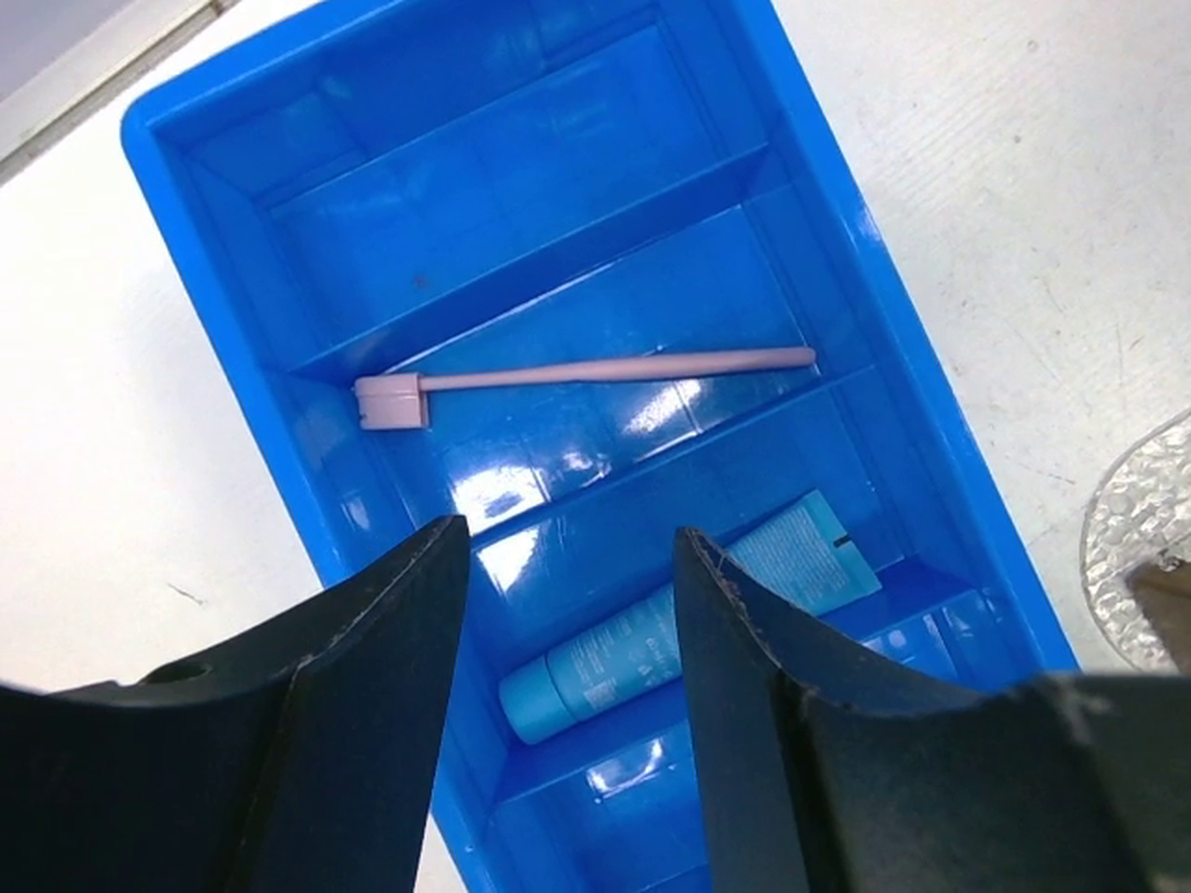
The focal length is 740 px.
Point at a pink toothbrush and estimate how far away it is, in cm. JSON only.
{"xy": [395, 400], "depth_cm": 28.7}
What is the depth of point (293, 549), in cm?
31.1
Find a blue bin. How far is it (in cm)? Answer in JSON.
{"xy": [419, 185], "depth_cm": 30.2}
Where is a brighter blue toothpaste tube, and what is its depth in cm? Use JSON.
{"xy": [801, 553], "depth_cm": 28.4}
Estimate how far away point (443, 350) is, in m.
0.30
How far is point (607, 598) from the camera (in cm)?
30.0
